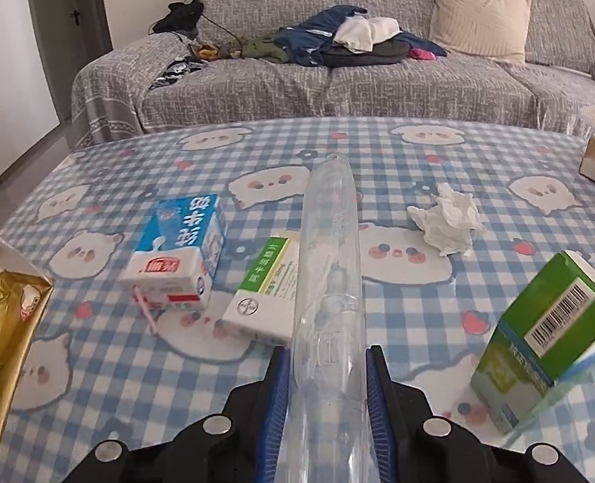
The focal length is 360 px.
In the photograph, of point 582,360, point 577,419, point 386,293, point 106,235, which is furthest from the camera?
point 106,235

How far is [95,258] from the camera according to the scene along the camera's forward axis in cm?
35.8

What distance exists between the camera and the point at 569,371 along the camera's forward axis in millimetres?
132

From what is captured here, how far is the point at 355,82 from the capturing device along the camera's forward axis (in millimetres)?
977

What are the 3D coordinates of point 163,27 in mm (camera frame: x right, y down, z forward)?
(-660, -1033, 1429)

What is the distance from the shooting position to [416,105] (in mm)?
986

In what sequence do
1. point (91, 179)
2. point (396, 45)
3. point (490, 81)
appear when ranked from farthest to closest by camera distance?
point (396, 45) → point (490, 81) → point (91, 179)

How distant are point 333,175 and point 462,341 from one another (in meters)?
0.155

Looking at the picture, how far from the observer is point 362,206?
375 millimetres

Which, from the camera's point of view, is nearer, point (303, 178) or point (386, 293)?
point (386, 293)

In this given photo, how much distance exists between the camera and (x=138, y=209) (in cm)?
42.2

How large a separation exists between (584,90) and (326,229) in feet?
4.856

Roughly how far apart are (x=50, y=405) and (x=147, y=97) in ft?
3.587

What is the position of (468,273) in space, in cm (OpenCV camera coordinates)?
(14.9, 2.7, 28.8)

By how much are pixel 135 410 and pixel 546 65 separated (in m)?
1.861

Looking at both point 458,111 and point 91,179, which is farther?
point 458,111

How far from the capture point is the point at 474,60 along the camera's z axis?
1.140 metres

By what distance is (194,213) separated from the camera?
1.047 feet

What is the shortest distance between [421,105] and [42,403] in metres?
1.099

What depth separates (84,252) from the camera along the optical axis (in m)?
0.370

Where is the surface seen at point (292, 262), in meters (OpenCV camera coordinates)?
(-0.004, 0.016, 0.285)

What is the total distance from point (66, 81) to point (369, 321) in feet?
11.844

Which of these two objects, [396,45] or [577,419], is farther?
[396,45]
